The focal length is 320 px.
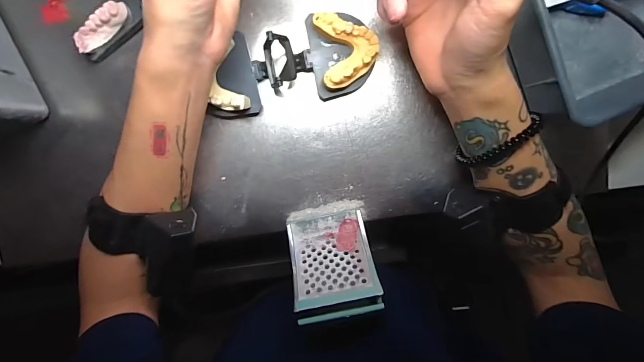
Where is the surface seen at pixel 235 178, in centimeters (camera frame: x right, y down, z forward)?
(-8.6, -0.3, 31.7)

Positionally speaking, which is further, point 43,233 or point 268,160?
point 43,233

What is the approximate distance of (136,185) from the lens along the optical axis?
0.241 metres

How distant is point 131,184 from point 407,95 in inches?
9.80

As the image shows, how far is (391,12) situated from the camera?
8.27 inches

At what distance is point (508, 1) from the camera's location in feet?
0.568

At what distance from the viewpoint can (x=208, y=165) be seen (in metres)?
0.314

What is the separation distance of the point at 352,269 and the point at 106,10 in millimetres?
306

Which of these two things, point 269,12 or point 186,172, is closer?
point 186,172

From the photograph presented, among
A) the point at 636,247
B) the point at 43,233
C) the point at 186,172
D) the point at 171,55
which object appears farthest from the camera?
the point at 636,247

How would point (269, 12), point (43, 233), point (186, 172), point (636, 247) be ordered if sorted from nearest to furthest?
point (186, 172), point (269, 12), point (43, 233), point (636, 247)

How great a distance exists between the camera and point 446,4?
0.737ft

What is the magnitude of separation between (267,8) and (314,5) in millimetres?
44

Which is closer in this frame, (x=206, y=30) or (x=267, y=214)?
(x=206, y=30)

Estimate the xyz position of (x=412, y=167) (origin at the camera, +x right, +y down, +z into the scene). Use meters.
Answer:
(0.089, -0.013, 0.319)

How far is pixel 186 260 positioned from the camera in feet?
0.827

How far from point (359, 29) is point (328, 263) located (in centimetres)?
20.6

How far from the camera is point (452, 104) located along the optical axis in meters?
0.244

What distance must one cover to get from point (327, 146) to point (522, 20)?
206 millimetres

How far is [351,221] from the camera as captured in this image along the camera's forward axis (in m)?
0.316

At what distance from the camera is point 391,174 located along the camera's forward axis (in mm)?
320

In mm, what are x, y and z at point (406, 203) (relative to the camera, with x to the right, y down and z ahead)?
(86, 23, 326)
